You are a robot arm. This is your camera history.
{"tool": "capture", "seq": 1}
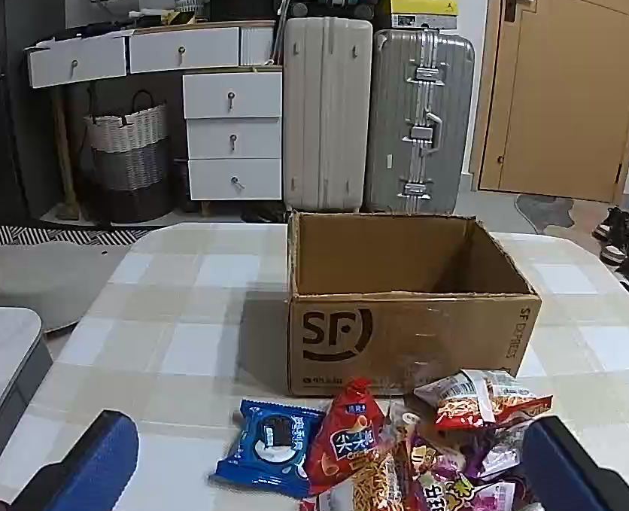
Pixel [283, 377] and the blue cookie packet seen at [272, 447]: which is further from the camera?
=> pixel [283, 377]
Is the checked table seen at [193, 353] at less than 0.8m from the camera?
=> Yep.
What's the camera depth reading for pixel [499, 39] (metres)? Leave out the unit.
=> 1.84
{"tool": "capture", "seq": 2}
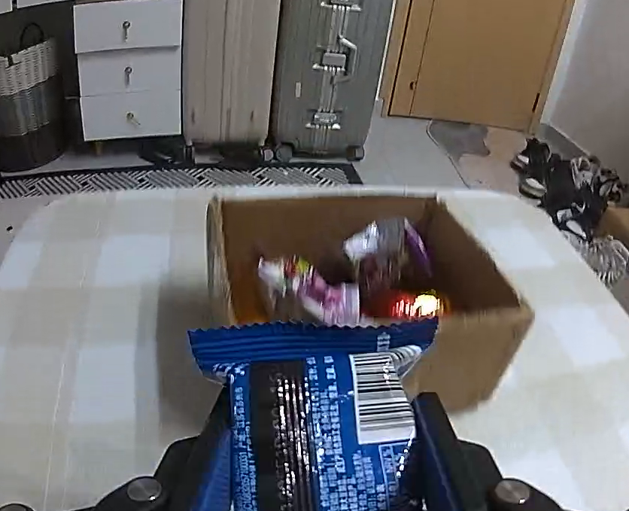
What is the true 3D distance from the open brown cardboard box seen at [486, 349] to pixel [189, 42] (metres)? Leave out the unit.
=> 1.33
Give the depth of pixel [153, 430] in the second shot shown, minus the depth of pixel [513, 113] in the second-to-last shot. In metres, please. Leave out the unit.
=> -1.69
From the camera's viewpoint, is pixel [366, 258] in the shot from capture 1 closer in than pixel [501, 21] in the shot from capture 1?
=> Yep.
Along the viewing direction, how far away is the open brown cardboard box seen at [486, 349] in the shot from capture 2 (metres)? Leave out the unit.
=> 0.29
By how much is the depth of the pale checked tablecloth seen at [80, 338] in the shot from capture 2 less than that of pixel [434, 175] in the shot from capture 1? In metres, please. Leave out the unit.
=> 1.25
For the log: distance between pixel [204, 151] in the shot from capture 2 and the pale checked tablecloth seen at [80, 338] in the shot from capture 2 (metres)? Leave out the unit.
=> 1.26
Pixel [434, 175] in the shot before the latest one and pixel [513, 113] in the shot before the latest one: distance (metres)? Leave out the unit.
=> 0.75
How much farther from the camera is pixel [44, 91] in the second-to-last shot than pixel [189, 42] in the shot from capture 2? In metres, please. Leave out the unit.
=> 0.35
